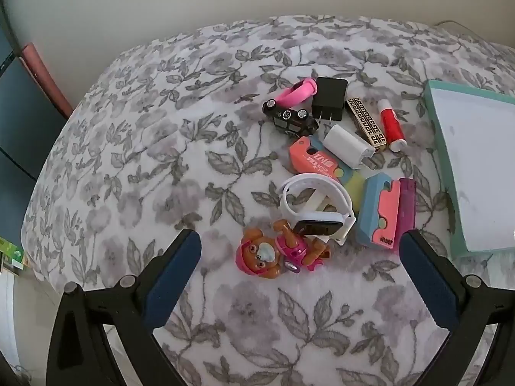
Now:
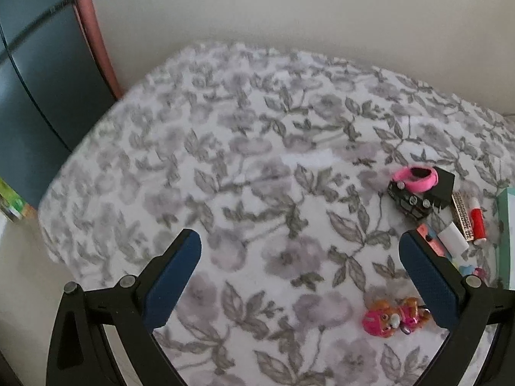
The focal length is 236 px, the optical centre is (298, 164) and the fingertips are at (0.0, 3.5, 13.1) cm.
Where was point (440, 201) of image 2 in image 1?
[330, 111]
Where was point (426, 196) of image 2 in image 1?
[308, 108]
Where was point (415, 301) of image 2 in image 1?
[285, 224]
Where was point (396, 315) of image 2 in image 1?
[266, 244]
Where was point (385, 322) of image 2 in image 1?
[253, 255]
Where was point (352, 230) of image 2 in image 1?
[228, 163]
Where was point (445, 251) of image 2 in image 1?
[338, 162]
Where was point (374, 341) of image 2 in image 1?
[265, 286]
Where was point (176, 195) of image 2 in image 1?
[99, 178]
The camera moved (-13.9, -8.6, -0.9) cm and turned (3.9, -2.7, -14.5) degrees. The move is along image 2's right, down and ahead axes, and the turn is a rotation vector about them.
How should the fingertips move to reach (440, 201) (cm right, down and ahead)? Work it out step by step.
In image 1: (330, 111)
Lens distortion: too large to triangulate
Depth by eye ≈ 28.9 cm
Right of the camera ≈ 20.3 cm
Down from the camera ≈ 5.3 cm
Offset = (right, down, depth) - fingertips = (20.3, 5.3, 28.9) - (0.0, 3.5, 13.1) = (20.3, 1.8, 15.8) cm
Between the fingers? no
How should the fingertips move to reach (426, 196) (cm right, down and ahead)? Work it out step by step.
In image 1: (308, 108)
Lens distortion: too large to triangulate
Depth by eye ≈ 30.0 cm
Right of the camera ≈ 18.4 cm
Down from the camera ≈ 4.6 cm
Offset = (right, down, depth) - fingertips = (18.4, 4.6, 30.0) - (0.0, 3.5, 13.1) = (18.4, 1.1, 16.9) cm
Between the fingers? no
